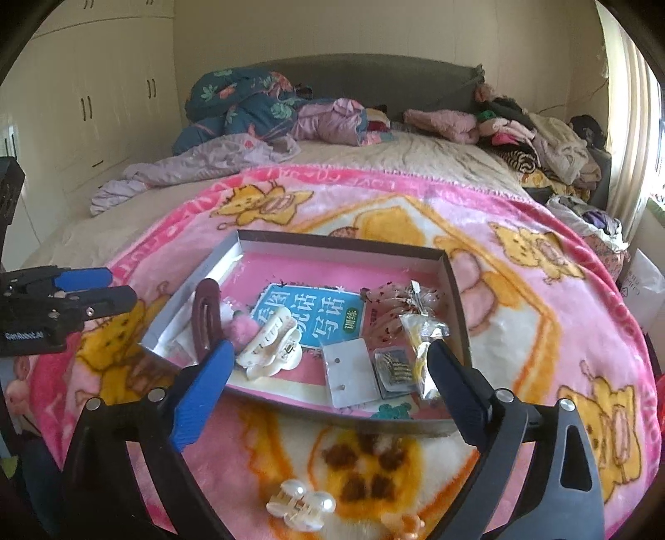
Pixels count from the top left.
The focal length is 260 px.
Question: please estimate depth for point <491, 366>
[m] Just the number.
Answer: 0.213

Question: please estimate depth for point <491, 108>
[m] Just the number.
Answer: 1.148

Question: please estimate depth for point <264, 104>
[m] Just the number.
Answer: 1.035

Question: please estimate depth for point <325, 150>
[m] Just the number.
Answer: 0.985

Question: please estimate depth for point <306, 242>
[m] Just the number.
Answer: 0.353

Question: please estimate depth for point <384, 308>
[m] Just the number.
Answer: 0.256

